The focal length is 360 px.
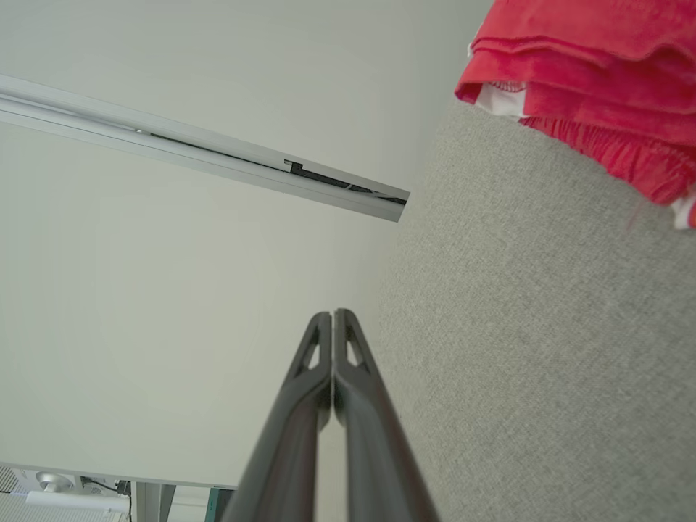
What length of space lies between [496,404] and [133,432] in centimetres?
91.6

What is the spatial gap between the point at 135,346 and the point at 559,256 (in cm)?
80.4

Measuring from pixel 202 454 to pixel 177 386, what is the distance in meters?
0.221

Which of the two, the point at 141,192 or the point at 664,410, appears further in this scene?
the point at 141,192

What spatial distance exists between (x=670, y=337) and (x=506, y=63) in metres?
0.131

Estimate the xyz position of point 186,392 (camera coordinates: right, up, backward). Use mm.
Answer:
(-377, -306, -797)

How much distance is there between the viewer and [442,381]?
0.774ft

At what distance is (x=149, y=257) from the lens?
25.90 inches

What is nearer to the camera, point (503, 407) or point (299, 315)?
point (503, 407)

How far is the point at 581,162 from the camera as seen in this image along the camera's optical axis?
7.06 inches

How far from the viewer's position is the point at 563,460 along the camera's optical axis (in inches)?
5.74

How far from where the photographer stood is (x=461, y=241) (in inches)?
10.31

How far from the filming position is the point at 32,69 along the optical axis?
1.639ft

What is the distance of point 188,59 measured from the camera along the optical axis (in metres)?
0.536

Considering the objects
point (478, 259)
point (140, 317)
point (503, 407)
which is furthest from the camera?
point (140, 317)

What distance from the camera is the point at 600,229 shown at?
160 millimetres

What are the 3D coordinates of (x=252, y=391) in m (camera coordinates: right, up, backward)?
(-0.229, -0.312, -0.827)

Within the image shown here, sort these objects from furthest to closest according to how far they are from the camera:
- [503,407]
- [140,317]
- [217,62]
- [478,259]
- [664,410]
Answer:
[140,317], [217,62], [478,259], [503,407], [664,410]

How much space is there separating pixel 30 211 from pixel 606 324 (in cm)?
78.4

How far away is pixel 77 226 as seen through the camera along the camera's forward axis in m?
0.605

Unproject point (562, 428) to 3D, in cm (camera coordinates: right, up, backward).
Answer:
(9.2, -7.1, -15.1)

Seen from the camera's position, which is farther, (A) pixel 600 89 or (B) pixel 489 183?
(B) pixel 489 183

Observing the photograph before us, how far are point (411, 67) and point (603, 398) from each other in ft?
1.914
